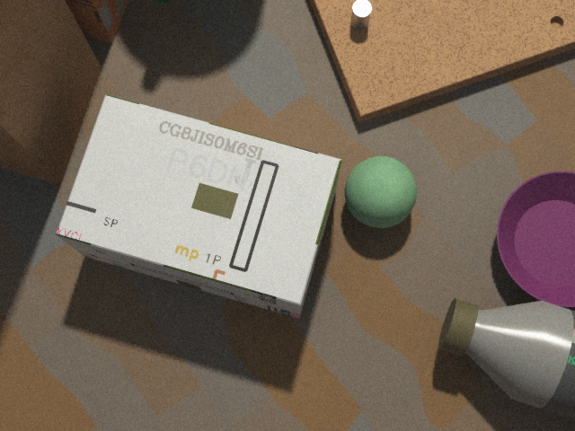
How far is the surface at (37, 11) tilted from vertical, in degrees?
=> 0
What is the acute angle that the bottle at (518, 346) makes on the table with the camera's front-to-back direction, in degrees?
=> 71
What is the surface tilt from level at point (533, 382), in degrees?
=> 42
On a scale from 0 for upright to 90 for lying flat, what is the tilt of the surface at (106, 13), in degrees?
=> 0
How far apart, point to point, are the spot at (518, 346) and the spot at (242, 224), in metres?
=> 0.163
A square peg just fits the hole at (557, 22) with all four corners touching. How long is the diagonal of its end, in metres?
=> 0.008
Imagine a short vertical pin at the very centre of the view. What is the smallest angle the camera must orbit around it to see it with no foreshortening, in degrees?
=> 78
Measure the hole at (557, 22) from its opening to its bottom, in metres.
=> 0.005
